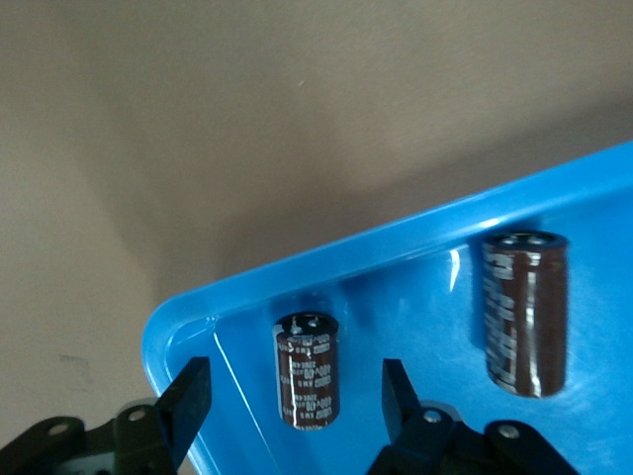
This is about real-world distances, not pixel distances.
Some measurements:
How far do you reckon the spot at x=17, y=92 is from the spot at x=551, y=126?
around 24.9 cm
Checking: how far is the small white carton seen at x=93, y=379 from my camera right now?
no small white carton in view
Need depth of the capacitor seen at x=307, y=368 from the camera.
around 16.6 cm
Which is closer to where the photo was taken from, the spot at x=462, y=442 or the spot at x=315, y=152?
the spot at x=462, y=442
